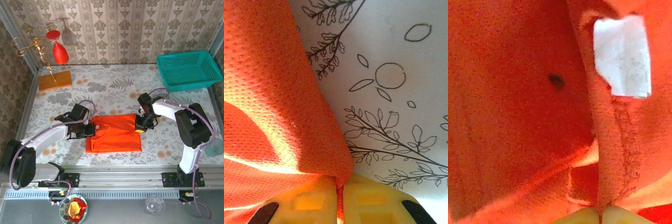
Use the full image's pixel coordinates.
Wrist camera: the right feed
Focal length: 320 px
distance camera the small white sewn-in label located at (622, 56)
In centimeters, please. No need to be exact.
9cm
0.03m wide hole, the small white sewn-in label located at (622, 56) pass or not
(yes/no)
yes
